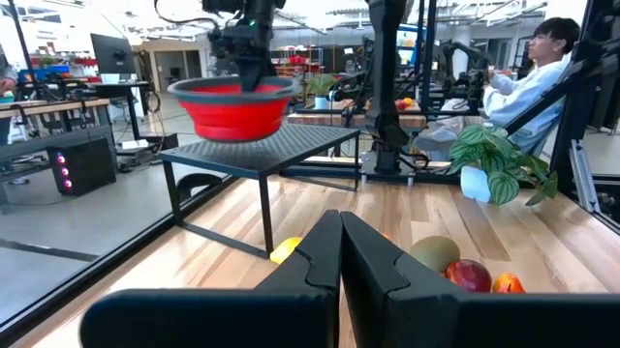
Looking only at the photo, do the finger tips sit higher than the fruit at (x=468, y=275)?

yes

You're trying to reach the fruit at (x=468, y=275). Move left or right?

right

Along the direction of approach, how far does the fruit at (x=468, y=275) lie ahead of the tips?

0.199 meters

